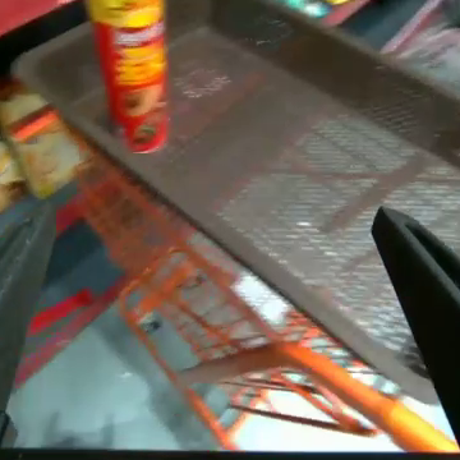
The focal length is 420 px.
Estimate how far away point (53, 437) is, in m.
0.993
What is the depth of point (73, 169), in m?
0.783
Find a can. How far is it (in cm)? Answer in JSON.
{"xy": [128, 19], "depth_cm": 37.7}
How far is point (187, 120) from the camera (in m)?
0.545
